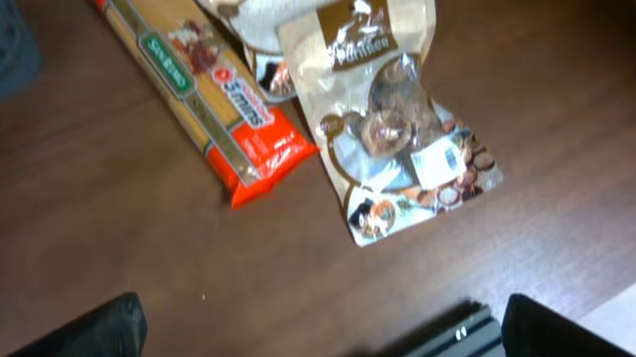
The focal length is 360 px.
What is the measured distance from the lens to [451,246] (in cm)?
35.6

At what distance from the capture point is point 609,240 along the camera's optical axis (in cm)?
36.4

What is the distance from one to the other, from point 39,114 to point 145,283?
0.20 metres

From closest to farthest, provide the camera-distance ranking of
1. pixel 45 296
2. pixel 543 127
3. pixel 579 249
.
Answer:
pixel 45 296
pixel 579 249
pixel 543 127

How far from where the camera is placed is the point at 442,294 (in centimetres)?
34.7

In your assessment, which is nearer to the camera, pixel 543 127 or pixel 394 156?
pixel 394 156

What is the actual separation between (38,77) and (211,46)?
18.4cm

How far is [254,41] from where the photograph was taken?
14.54 inches

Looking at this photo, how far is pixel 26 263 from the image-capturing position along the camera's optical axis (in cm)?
33.7

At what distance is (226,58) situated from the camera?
13.98 inches

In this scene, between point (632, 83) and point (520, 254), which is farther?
point (632, 83)

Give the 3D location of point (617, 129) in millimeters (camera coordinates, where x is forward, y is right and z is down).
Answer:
(390, 330, -54)

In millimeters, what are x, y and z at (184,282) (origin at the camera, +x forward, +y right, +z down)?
(339, -124, 97)

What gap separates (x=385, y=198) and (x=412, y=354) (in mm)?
141

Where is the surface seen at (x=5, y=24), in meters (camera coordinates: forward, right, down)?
(0.315, -0.269, -0.133)

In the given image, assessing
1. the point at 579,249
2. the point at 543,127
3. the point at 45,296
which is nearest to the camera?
the point at 45,296

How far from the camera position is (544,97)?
394mm

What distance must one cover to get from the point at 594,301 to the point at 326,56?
35.8 centimetres

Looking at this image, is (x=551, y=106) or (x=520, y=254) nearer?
(x=520, y=254)

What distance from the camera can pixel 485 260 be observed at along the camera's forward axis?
0.35 m

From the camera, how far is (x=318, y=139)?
36.4 cm

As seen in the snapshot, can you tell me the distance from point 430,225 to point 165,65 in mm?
301

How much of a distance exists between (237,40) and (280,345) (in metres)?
0.30
